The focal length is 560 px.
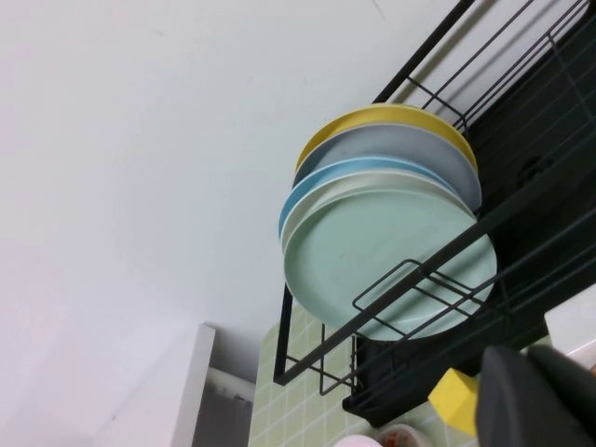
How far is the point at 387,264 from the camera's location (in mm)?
526

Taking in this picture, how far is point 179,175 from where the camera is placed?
2.612 ft

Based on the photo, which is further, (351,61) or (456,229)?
(351,61)

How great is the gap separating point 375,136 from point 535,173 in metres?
0.153

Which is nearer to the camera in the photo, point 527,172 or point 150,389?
point 527,172

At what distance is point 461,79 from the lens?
2.098 ft

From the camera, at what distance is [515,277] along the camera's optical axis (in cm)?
47.5

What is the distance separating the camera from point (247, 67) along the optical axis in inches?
26.15

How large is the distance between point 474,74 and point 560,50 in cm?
9.1

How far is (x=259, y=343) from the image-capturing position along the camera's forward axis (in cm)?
107.5

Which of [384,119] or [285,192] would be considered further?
[285,192]

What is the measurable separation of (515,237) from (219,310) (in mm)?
620

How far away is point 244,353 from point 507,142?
69.5 cm

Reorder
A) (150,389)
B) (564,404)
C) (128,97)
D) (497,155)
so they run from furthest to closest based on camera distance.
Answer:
(150,389), (128,97), (497,155), (564,404)

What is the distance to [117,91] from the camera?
2.319 ft

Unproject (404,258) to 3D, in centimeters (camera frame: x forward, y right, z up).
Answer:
(51.8, 9.9, -2.1)

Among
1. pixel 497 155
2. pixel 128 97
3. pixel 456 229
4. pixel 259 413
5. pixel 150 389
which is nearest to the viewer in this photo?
pixel 456 229

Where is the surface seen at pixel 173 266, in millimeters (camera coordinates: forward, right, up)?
(940, -204, -52)

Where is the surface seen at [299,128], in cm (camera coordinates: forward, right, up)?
(71.9, 0.4, 13.7)

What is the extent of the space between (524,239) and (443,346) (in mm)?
122

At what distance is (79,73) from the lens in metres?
0.694

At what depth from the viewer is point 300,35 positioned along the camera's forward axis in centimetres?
62.9

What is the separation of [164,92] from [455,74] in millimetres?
347
